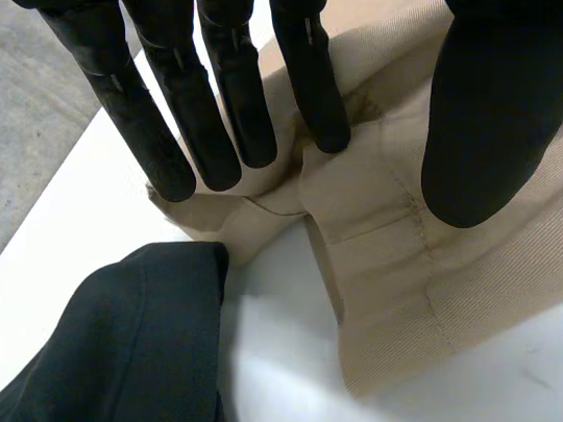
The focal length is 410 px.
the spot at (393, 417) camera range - 11.6 centimetres
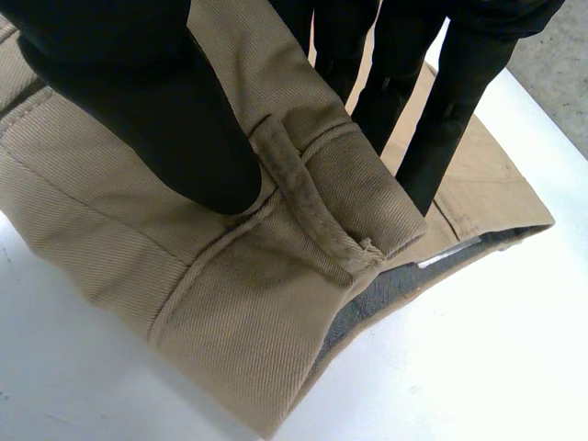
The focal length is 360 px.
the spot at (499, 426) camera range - 17.4 centimetres
